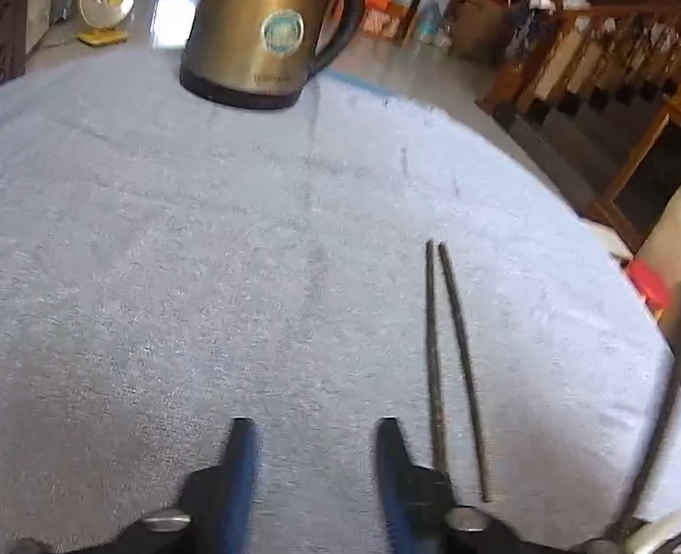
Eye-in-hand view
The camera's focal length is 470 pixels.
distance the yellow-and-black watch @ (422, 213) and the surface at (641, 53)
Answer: Yellow-and-black watch not visible.
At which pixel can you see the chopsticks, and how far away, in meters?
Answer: (468, 367), 0.34 m
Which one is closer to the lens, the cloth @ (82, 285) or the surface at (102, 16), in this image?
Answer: The cloth @ (82, 285).
